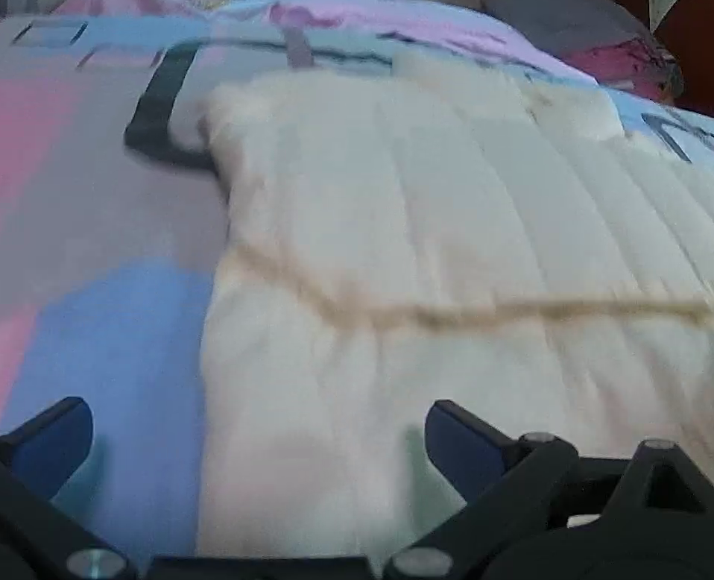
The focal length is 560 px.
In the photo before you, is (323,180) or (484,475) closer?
(484,475)

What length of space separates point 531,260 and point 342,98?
7.15 inches

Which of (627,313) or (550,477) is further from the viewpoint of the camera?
(627,313)

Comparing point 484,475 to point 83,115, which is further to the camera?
point 83,115

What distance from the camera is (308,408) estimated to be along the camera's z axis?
18.6cm

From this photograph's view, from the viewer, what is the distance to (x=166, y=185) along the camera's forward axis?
0.294 meters

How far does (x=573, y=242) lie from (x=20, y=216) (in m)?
0.301

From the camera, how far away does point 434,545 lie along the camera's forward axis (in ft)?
0.226

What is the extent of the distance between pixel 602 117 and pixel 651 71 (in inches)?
51.82

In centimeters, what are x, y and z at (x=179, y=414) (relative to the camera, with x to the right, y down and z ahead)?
(-6.2, 4.5, 18.7)

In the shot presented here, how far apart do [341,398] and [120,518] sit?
0.280 feet

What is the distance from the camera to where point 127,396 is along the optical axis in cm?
18.7

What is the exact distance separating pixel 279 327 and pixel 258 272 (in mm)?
27

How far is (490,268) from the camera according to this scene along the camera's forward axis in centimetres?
27.3

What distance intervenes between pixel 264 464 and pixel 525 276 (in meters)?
0.168

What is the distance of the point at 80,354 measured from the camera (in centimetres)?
19.5

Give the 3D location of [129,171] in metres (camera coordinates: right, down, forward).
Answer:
(-0.130, -0.069, 0.297)

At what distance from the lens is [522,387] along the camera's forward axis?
21.7 cm

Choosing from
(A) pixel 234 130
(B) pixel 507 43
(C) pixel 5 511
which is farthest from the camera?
(B) pixel 507 43

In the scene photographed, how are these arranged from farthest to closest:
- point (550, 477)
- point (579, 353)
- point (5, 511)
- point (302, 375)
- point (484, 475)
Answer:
point (579, 353) > point (302, 375) > point (484, 475) > point (550, 477) > point (5, 511)

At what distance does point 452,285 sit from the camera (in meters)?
0.255

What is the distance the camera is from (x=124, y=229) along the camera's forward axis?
0.258m

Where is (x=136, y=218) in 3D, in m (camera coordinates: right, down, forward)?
(-0.112, -0.036, 0.266)
